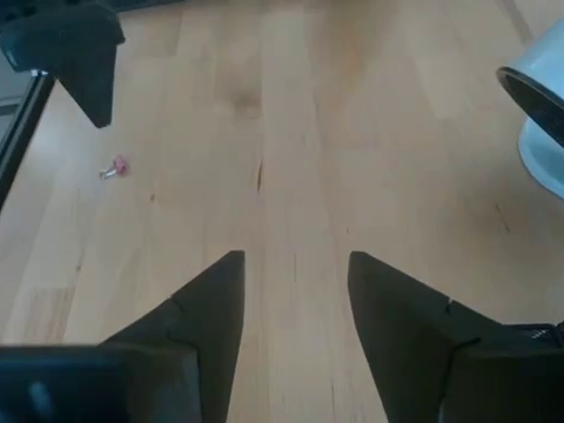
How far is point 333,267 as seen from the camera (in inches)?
9.96

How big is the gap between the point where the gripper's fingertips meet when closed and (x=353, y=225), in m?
0.165

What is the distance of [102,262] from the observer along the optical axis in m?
0.274

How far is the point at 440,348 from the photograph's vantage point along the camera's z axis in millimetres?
63

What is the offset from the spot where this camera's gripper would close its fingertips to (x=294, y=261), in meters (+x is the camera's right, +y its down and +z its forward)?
(0.002, 0.016, 0.149)

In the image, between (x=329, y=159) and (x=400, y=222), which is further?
(x=329, y=159)

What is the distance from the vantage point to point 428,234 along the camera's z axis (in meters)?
0.259

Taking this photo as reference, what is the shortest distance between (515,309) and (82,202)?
32.3cm

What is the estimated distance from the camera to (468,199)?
10.66 inches

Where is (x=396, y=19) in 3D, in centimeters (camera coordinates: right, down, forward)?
(11.8, -19.9, 39.2)

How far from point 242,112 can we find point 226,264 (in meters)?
0.274

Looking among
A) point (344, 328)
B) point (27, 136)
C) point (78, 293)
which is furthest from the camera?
point (27, 136)

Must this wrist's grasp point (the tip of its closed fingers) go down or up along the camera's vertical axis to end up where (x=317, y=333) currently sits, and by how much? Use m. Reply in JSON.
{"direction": "down", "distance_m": 0.056}

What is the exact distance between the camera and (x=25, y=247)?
11.46 inches

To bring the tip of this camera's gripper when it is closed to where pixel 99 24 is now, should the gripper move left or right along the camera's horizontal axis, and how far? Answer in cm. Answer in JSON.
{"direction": "left", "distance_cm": 9.7}

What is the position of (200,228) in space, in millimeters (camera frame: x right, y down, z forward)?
(-62, 13, 282)

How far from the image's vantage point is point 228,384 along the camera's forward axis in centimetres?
8.5

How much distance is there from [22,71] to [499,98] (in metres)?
0.341

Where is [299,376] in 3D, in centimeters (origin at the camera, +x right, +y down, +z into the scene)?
(1.0, 9.5, 21.7)

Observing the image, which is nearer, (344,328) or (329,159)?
(344,328)

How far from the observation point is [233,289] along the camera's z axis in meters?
0.083

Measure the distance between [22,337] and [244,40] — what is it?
1.122ft

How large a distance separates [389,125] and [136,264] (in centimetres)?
22.9

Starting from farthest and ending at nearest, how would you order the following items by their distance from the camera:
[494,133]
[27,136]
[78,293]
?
[27,136] > [494,133] > [78,293]

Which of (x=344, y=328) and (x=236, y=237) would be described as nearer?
(x=344, y=328)

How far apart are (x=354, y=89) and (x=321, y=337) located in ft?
0.731

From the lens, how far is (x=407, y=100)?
0.329 metres
